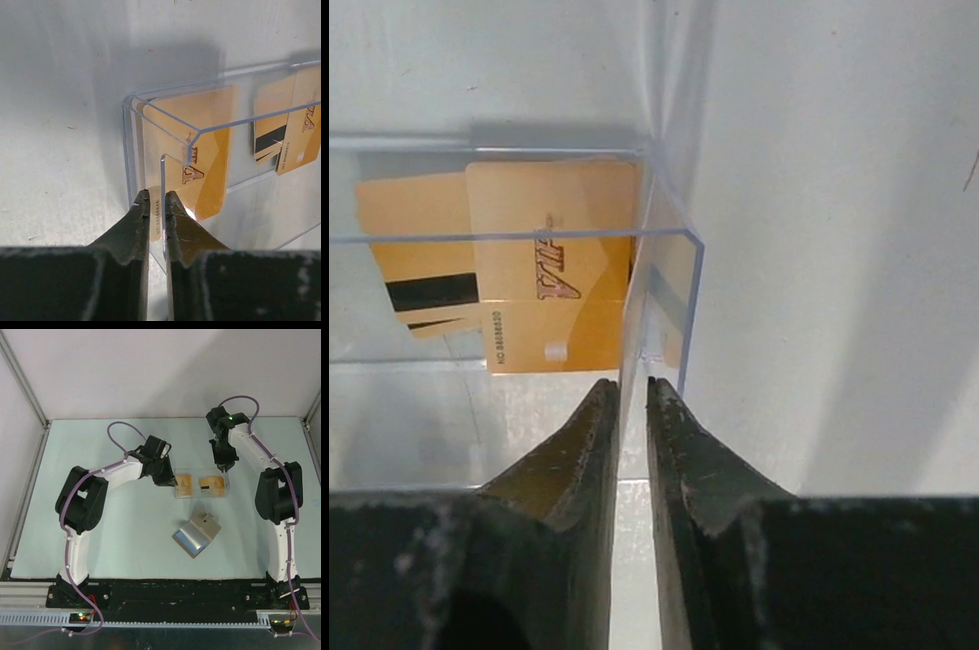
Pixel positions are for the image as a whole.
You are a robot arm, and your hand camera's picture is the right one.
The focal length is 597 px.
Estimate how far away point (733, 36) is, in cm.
18.4
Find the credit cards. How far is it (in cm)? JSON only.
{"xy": [546, 283], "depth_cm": 21.5}
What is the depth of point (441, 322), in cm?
22.2
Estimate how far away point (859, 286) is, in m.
0.24
